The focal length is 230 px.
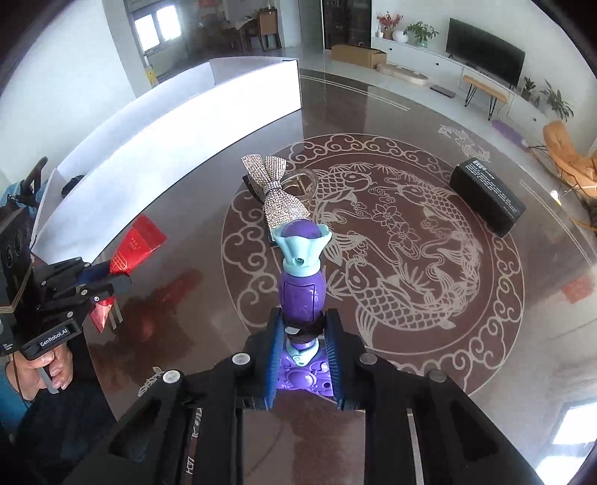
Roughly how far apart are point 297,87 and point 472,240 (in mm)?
358

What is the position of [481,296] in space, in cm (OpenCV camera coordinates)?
(17.9, 4.0, 17.7)

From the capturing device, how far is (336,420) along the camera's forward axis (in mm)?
143

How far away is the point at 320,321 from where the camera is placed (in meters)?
0.108

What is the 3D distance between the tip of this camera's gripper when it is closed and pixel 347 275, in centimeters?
8.4

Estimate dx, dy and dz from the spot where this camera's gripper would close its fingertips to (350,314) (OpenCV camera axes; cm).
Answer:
(3.9, 1.2, 5.5)

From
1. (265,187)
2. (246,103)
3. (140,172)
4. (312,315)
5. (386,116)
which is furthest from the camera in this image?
(386,116)

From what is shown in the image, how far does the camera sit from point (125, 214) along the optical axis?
245 mm

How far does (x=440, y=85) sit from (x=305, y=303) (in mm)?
2882

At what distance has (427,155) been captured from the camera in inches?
10.98

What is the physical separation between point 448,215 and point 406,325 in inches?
5.60

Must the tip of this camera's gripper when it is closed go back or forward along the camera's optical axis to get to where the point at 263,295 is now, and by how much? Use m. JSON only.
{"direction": "forward", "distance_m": 0.068}

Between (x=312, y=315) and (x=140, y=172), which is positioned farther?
(x=140, y=172)

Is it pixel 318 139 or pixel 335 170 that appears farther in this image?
pixel 318 139

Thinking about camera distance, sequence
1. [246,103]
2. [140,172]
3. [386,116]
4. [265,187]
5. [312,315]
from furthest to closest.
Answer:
[386,116] > [246,103] > [140,172] > [265,187] > [312,315]

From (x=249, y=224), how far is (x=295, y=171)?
0.301 feet

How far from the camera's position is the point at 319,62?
2.114 metres

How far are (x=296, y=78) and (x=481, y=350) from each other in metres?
0.452

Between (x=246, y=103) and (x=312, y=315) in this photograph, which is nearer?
(x=312, y=315)

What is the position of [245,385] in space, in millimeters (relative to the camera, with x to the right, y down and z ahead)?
(-19, 44, 67)

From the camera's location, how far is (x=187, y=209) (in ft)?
0.841

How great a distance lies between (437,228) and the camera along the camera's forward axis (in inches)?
8.57

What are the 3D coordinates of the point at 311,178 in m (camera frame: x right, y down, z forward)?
(0.011, -0.093, 0.263)

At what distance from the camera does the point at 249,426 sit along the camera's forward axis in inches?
5.64

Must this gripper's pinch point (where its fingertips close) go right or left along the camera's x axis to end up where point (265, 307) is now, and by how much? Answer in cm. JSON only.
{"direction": "left", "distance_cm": 3.3}

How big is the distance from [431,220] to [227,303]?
227 millimetres

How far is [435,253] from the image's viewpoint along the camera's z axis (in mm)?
204
